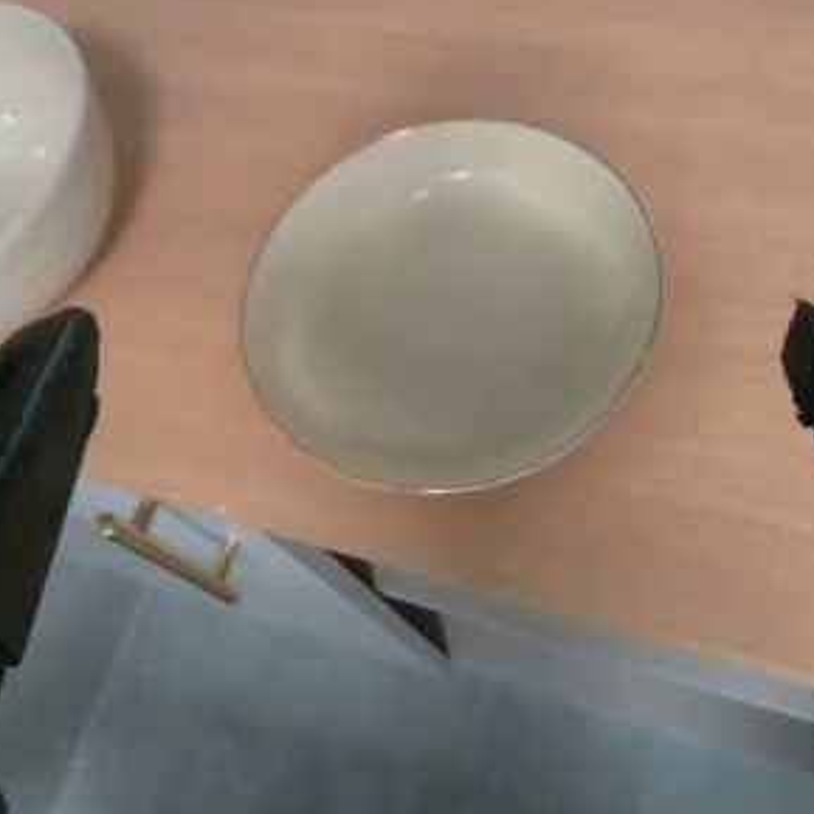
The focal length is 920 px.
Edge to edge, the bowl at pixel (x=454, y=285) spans 14 cm.
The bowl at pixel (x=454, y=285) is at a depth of 32 cm.
